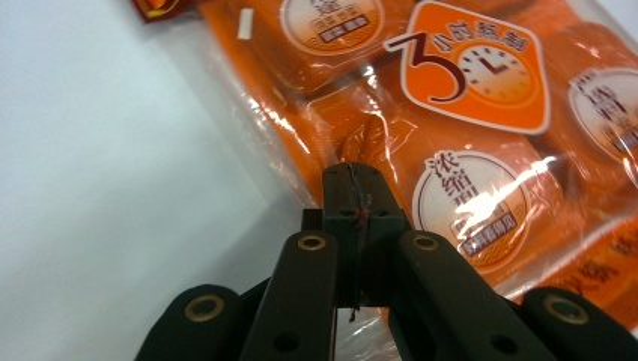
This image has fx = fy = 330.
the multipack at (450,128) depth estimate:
0.113 metres.
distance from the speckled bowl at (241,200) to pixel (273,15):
Not in view.
